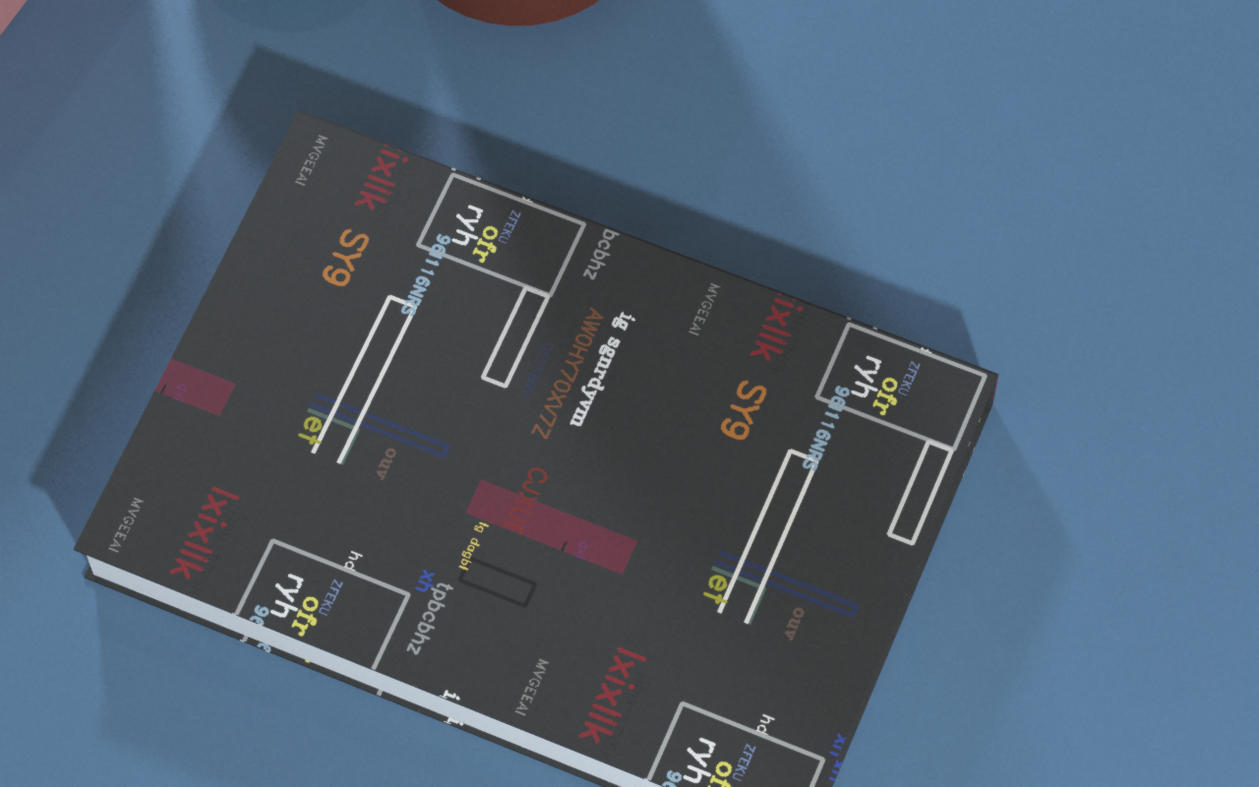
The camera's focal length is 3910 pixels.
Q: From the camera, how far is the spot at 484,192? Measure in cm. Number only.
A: 99.7
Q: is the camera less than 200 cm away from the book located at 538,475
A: Yep
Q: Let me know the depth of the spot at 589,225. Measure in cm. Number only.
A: 99.3
